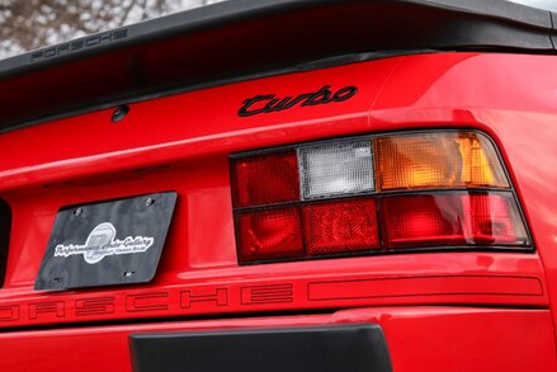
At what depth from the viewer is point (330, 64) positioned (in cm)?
274

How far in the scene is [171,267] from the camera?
9.27ft

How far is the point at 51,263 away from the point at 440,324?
1.04m

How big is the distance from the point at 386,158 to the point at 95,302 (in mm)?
732

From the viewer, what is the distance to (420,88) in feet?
8.49

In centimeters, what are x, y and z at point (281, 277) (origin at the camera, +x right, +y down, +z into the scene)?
(0, 18, 259)

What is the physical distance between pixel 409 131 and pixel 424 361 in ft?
1.48

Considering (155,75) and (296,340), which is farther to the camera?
(155,75)

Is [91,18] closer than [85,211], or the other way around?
[85,211]

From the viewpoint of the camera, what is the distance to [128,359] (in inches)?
108

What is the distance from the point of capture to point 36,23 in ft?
49.9

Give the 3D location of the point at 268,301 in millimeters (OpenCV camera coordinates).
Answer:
(-20, 223, 2595)

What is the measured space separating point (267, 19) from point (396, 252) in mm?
563

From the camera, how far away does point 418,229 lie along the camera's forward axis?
252 centimetres

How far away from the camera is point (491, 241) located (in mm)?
2511

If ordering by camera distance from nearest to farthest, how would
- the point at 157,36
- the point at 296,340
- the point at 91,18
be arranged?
the point at 296,340 → the point at 157,36 → the point at 91,18

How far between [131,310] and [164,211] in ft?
0.73

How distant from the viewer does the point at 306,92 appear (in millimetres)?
2719

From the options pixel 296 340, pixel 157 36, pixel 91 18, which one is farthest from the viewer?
pixel 91 18

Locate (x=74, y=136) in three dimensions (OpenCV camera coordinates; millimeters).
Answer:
(-472, -114, 3134)

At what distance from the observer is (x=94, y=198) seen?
3.04m

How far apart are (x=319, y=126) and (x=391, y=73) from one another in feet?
0.58
